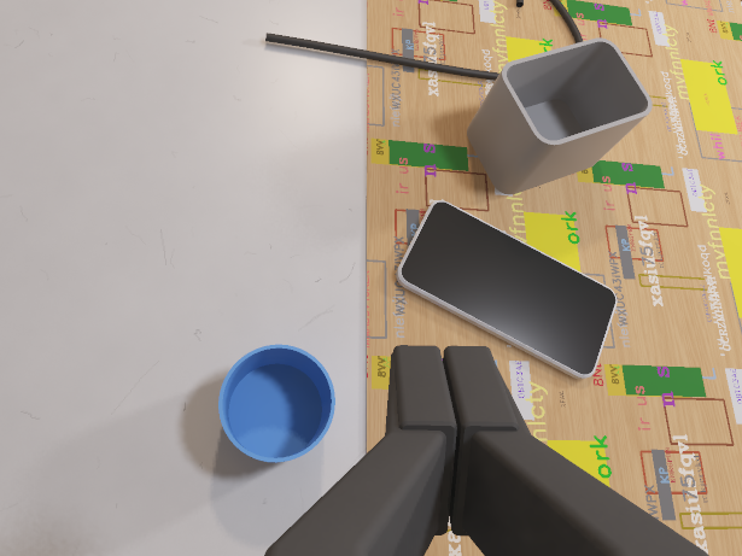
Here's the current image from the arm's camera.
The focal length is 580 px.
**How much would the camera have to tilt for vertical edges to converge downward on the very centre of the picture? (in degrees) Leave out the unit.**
22

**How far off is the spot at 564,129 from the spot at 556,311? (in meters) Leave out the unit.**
0.152

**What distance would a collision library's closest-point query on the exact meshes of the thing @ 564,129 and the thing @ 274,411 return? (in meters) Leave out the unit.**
0.191

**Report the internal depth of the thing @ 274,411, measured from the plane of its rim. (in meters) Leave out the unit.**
0.041

